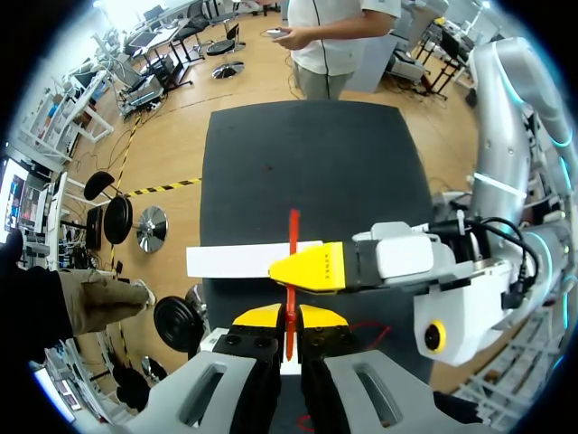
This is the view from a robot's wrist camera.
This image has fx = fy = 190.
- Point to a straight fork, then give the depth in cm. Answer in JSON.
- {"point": null, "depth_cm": null}
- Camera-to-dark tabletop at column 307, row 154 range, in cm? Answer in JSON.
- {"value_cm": 50.8}
